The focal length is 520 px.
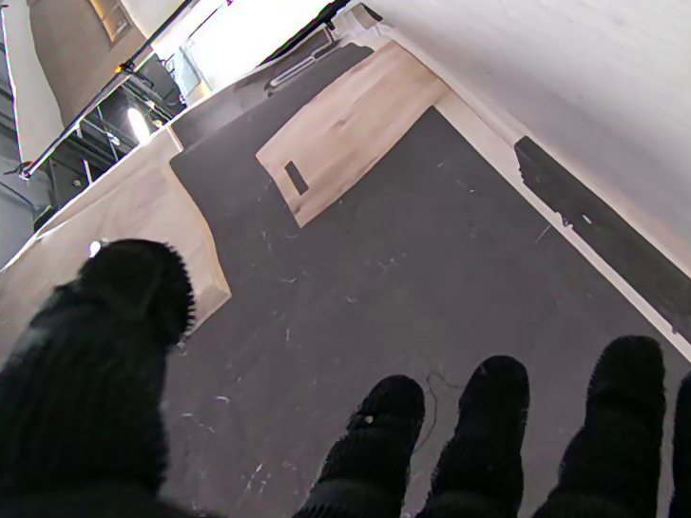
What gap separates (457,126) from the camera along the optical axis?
73.5 centimetres

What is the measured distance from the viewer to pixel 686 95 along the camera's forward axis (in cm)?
28.7

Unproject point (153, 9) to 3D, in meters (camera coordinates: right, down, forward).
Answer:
(-0.658, -0.867, 1.923)

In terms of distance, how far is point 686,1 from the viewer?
23.3 centimetres

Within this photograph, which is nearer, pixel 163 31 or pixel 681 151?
pixel 681 151

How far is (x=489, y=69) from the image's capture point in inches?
21.56

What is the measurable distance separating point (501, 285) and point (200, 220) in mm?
520

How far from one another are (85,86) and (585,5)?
1.992 m

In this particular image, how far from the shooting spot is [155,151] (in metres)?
1.052

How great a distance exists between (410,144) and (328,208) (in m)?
0.154

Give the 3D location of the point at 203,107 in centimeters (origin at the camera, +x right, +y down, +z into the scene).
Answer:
(-27.9, -30.4, 109.6)

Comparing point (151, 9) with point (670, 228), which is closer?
point (670, 228)

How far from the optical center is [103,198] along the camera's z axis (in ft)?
3.486

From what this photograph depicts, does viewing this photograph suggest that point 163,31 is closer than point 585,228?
No

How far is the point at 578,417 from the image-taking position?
49.2cm

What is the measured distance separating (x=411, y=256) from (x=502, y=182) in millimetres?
153

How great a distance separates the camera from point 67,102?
77.72 inches

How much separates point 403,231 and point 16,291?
820mm

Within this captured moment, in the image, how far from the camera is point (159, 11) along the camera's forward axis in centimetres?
190.1

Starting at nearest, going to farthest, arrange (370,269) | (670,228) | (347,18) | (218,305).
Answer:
(670,228) → (370,269) → (218,305) → (347,18)

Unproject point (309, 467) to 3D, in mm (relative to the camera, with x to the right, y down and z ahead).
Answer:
(-41, 249, 626)

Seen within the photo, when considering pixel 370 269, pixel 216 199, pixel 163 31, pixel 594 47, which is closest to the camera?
pixel 594 47

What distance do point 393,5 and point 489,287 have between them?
1.257 feet
